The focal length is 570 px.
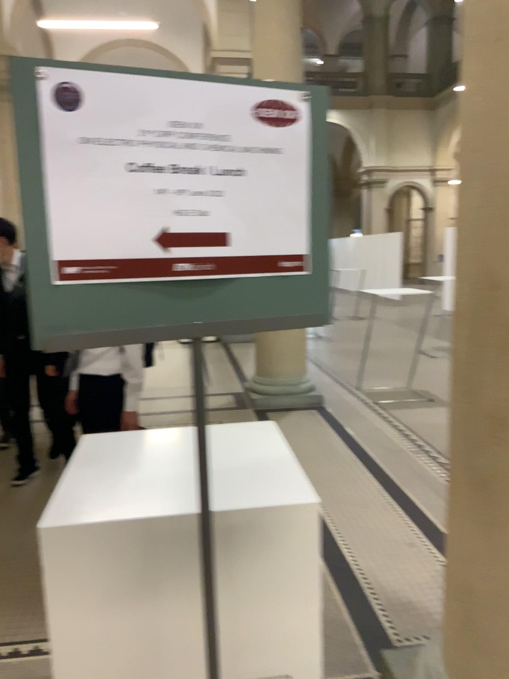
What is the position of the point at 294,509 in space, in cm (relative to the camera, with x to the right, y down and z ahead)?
(9, 38, 123)

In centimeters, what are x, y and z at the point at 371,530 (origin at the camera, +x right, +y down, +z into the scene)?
(64, 107, 309)

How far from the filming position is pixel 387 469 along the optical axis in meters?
3.93

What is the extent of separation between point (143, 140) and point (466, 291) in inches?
37.9

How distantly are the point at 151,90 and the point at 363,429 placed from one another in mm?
4300

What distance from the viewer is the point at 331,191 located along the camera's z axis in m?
0.96

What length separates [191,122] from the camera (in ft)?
2.83

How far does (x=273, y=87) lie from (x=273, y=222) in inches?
8.9

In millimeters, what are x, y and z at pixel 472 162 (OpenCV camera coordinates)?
(536, -417, 1398)

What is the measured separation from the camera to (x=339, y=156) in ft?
3.10

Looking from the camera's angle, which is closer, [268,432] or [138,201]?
[138,201]

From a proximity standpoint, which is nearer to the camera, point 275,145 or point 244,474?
point 275,145

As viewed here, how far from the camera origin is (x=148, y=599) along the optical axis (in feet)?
4.02

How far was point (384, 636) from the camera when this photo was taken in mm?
2207

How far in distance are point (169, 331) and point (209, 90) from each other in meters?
0.38

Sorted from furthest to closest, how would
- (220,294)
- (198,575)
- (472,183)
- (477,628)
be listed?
(477,628) → (472,183) → (198,575) → (220,294)

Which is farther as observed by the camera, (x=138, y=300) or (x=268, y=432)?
(x=268, y=432)

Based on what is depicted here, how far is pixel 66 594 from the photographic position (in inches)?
47.2

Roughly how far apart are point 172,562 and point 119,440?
1.74ft

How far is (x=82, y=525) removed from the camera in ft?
3.89

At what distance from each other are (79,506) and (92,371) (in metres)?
1.63

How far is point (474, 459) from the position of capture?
1487 mm

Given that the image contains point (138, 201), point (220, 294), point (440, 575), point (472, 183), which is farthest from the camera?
point (440, 575)
